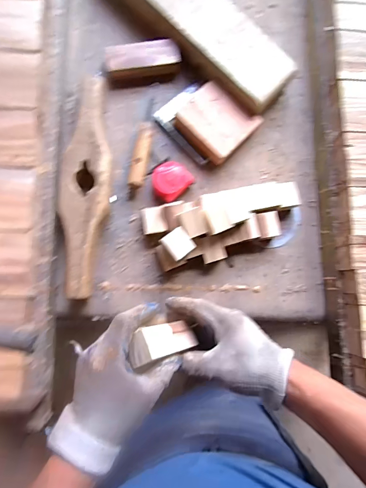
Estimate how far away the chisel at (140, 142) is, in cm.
62.3
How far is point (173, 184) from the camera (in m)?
0.594
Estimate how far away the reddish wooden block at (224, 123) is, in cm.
63.2
